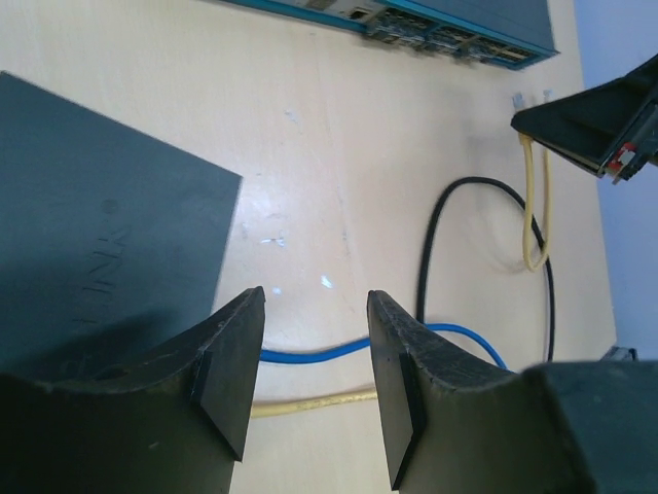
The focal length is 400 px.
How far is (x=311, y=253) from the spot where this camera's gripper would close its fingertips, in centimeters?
10.9

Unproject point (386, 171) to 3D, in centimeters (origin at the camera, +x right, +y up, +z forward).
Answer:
(4.2, 6.3, 31.1)

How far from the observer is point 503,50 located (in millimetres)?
409

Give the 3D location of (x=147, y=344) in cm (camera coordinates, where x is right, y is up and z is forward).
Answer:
(-7.6, -3.8, 16.5)

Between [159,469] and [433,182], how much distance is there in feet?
1.062

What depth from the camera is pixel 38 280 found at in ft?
0.467

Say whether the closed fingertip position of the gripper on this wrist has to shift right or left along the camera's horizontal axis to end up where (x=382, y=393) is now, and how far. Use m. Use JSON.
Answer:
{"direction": "right", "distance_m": 0.021}

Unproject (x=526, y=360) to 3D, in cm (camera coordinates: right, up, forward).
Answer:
(21.9, -12.1, 44.9)

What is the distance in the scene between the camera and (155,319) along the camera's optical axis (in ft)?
0.552

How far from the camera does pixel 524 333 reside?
0.452 metres

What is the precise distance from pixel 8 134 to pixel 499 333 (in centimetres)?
41.4

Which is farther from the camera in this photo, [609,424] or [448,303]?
[448,303]

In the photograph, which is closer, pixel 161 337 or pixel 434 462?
pixel 434 462

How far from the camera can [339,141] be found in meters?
0.280

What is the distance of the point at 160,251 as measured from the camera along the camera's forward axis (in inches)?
6.75

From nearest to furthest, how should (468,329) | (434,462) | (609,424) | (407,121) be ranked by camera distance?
(609,424) < (434,462) < (407,121) < (468,329)

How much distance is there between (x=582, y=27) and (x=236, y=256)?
0.747 metres

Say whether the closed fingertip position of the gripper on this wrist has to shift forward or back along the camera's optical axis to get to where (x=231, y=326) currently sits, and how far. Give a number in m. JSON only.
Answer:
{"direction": "back", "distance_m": 0.043}

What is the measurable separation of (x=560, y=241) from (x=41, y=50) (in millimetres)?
579

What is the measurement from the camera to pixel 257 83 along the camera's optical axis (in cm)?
23.9

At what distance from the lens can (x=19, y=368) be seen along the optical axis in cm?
13.7

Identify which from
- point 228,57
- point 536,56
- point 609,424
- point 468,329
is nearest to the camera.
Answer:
point 609,424

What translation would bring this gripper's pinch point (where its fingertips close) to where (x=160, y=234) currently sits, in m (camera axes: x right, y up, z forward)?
(-0.068, 0.024, 0.023)

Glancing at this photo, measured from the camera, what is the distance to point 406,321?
0.107m

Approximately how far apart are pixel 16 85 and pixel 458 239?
1.078ft

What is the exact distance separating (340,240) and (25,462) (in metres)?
0.239

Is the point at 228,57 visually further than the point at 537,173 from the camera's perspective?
No
